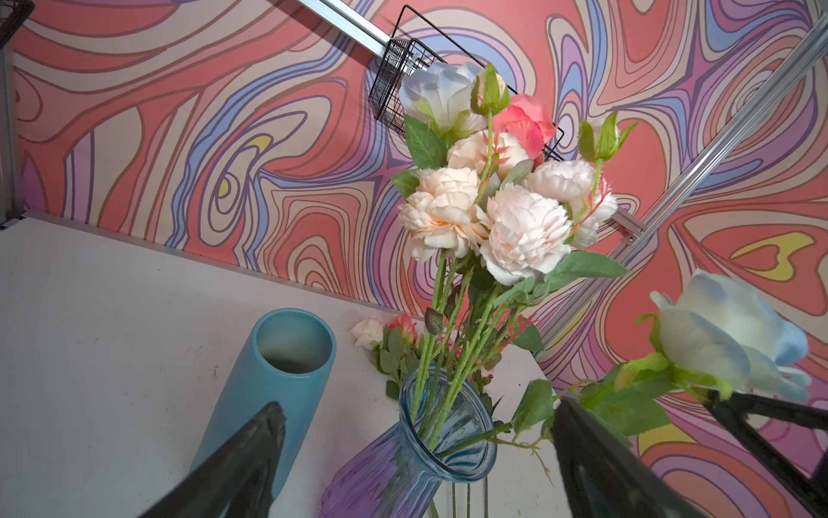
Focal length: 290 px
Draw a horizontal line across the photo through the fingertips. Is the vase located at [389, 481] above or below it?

Below.

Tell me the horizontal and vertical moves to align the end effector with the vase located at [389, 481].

0.02 m to the left, then 0.21 m down.

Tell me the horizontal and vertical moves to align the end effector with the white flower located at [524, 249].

0.07 m to the right, then 0.01 m up.

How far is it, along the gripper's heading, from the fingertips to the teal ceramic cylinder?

0.15 m.

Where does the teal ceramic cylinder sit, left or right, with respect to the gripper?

Left.

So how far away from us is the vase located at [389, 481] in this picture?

0.27 m.

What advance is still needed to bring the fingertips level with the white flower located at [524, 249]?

0.11 m.

